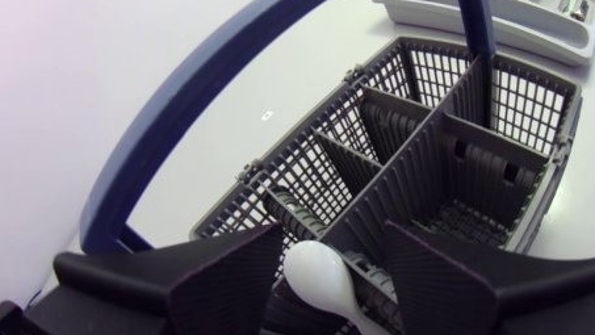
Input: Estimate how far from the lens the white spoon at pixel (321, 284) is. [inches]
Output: The depth is 5.0 inches.
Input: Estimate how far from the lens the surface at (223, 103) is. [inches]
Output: The depth is 21.1 inches.
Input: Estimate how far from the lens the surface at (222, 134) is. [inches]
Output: The depth is 18.3 inches.
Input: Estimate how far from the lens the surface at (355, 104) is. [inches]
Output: The depth is 8.3 inches.
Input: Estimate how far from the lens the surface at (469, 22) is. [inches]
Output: The depth is 5.6 inches.
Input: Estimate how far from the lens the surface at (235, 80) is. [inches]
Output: The depth is 22.6 inches.
